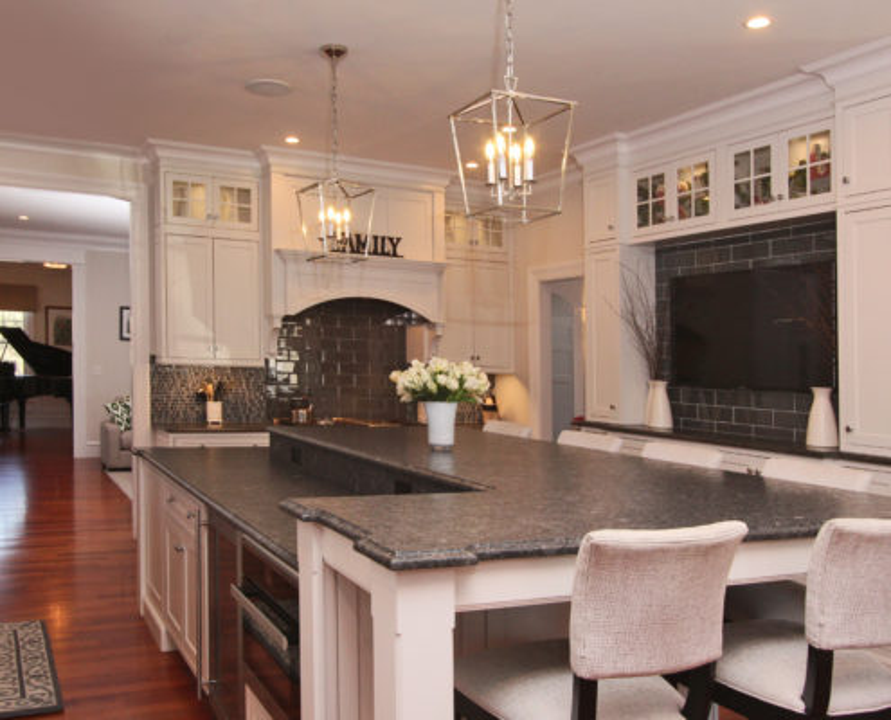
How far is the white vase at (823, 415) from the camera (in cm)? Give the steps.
Endpoints: (821, 386), (821, 451)
Real size ~ 35.1 cm
Apparent size = 451 - 386 = 65 px
Focal length ~ 870 px
Depth = focal length * real size / apparent size = 870 * 35.1 / 65 = 469.8 cm
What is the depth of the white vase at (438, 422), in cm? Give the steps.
Endpoints: (440, 401), (440, 450)
Real size ~ 20.2 cm
Apparent size = 450 - 401 = 49 px
Depth = focal length * real size / apparent size = 870 * 20.2 / 49 = 358.7 cm
